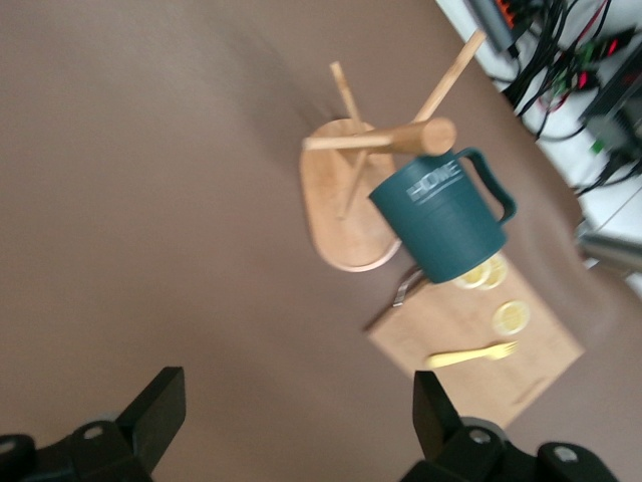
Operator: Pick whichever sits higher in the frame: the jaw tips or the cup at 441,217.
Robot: the cup at 441,217
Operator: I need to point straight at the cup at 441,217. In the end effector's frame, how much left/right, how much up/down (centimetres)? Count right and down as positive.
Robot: [9.2, -7.2]
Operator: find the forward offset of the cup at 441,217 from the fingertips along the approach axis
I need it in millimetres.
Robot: 112
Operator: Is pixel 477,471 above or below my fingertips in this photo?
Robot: below
